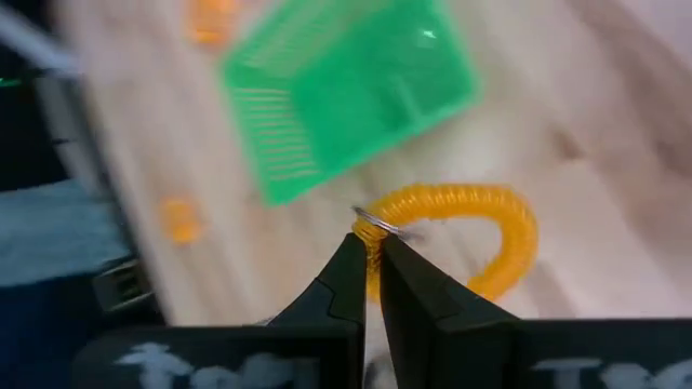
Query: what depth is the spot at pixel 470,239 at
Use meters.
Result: 0.224
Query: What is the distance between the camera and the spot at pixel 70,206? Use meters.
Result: 2.139
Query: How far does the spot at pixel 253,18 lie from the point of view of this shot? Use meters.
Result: 0.300
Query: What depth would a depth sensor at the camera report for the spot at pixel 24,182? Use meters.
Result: 2.142
